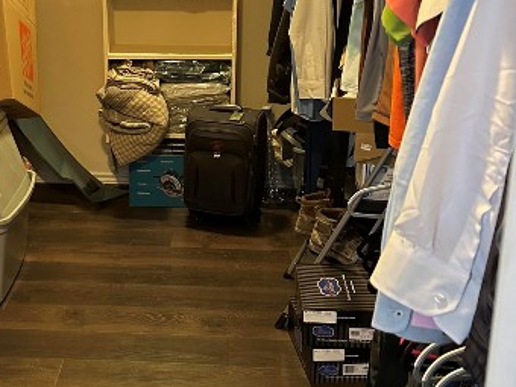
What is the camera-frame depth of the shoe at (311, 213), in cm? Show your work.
Edge pixels: (325, 191), (296, 233)
True size across the view ≈ 22.1 cm
Apparent size = √((325 − 296)² + (233 − 191)²) = 51 px
Focal length ≈ 810 px
Distance from the camera = focal length × true size / apparent size = 810 × 22.1 / 51 = 351.0 cm
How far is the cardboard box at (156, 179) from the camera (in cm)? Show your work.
Edge pixels: (157, 152), (157, 208)
True size across the view ≈ 28.4 cm
Apparent size = 208 − 152 = 56 px
Distance from the camera = focal length × true size / apparent size = 810 × 28.4 / 56 = 410.8 cm
